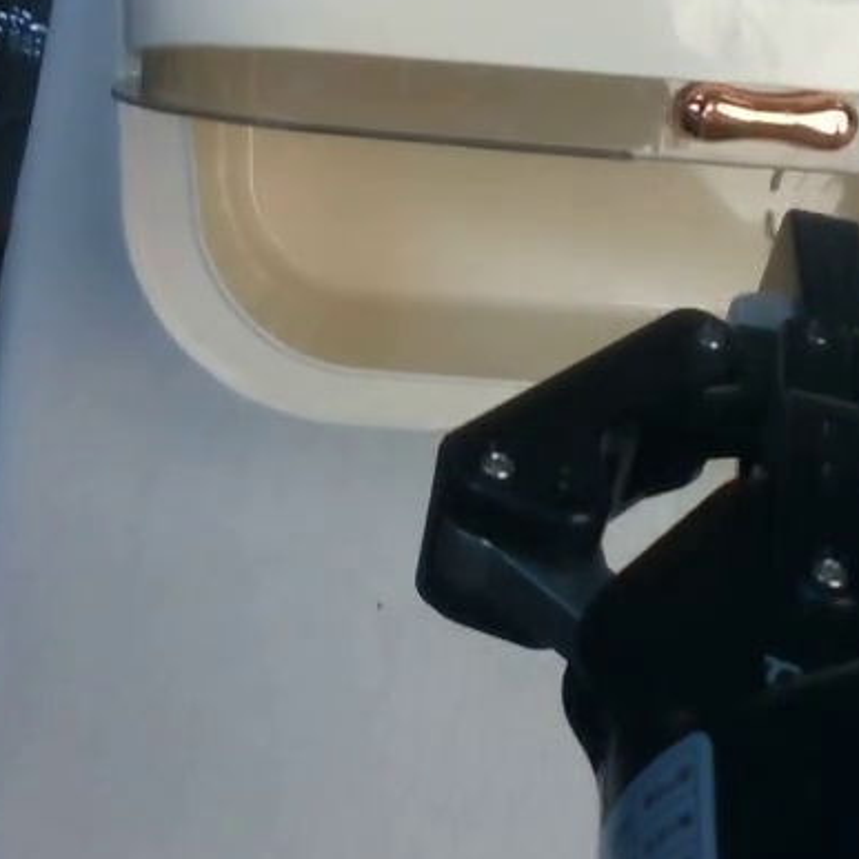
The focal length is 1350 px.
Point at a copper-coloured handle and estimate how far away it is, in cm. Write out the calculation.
Location: (709, 112)
Endpoints: (673, 109), (857, 124)
Apparent size = √((857 − 673)² + (124 − 109)²) = 185 px
Real size ≈ 4.5 cm
Depth = focal length × real size / apparent size = 1350 × 4.5 / 185 = 32.8 cm
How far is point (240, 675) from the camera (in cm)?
64.4
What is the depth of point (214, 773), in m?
0.66
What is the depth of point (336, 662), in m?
0.65
